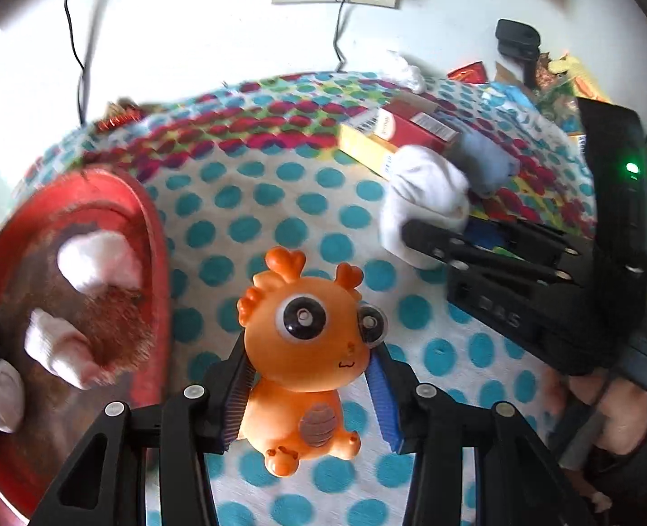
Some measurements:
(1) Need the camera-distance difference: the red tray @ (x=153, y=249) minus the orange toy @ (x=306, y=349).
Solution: 5.5 cm
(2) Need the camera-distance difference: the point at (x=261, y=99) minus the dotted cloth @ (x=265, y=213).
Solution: 8.6 cm
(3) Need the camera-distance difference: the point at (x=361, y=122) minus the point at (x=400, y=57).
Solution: -7.6 cm
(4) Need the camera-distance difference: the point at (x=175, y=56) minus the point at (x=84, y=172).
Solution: 6.6 cm
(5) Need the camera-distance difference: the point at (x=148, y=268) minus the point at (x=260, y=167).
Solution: -5.5 cm
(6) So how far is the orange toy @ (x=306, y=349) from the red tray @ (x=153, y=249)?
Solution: 11.5 cm
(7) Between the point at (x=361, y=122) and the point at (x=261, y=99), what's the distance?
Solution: 14.8 cm
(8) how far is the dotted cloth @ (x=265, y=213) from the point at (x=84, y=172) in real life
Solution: 18.6 cm
